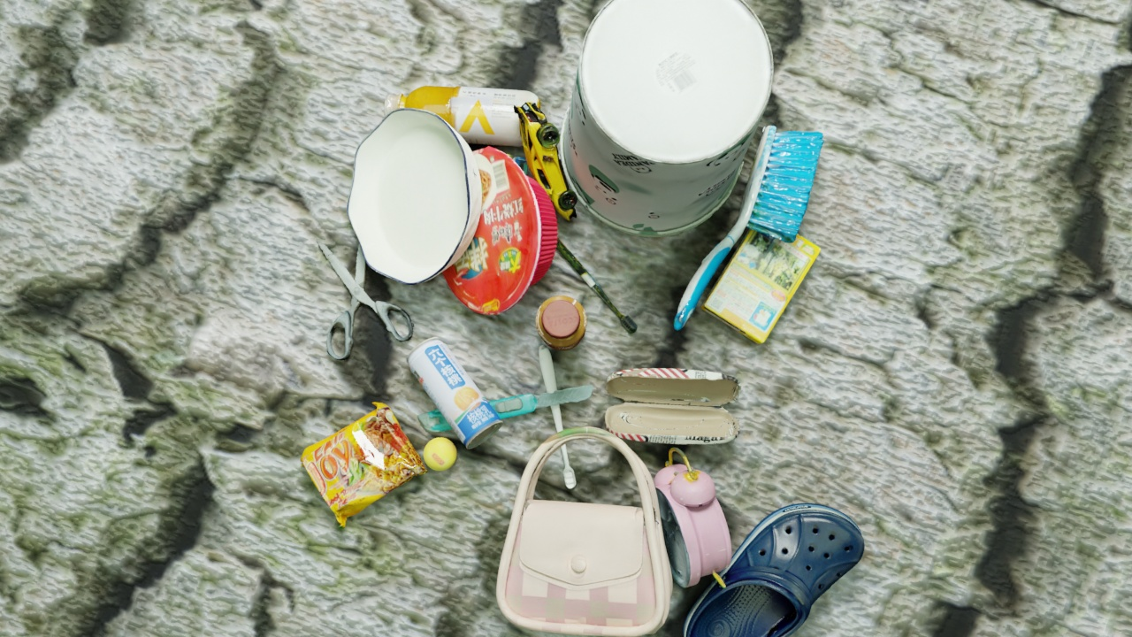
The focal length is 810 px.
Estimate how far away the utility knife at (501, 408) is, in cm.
99.8
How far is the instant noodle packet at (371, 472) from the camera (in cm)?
98.8
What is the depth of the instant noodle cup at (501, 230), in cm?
95.7
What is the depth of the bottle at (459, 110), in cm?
100.2
